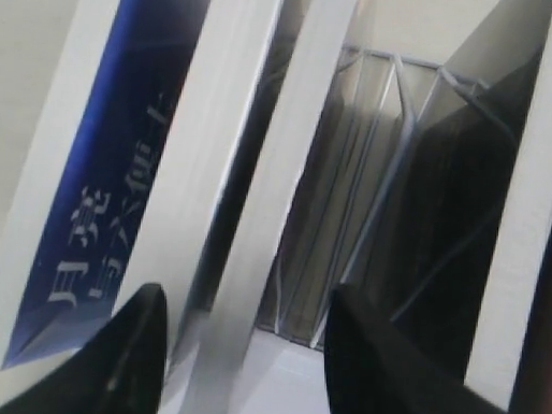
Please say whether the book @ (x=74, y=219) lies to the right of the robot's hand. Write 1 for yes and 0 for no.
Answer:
0
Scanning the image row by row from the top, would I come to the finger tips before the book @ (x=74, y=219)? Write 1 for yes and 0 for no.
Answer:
0
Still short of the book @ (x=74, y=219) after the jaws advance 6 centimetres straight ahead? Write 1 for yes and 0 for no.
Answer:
0
